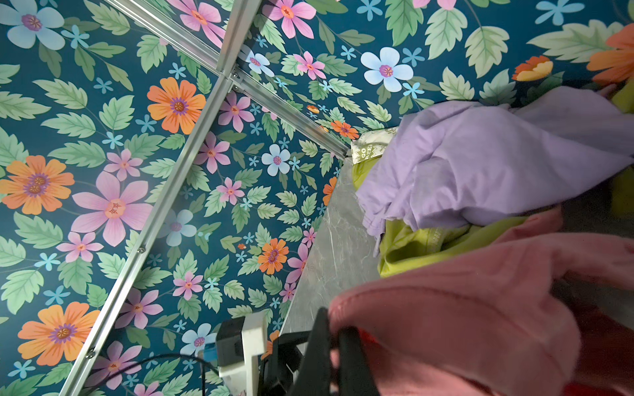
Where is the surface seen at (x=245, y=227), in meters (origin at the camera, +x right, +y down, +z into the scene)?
(-0.246, 0.097, 0.644)

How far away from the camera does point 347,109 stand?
1.702 ft

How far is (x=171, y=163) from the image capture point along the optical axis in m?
0.533

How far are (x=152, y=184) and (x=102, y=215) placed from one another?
0.349ft

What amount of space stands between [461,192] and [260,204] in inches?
21.43

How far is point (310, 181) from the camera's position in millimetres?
740

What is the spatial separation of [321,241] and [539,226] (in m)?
0.494

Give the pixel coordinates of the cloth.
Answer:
[463,309]

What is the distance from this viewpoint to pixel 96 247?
47.6 centimetres

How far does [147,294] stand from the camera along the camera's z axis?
531mm

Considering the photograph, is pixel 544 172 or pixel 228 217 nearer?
pixel 544 172

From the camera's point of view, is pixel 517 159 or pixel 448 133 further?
pixel 448 133

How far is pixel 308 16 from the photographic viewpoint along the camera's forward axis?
0.322 meters

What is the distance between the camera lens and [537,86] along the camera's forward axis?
266mm

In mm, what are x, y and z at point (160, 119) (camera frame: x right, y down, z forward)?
(-395, -159, 515)

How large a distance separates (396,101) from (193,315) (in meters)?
0.698

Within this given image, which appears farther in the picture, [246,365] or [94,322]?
[94,322]

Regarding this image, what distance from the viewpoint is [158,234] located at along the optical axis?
533 millimetres
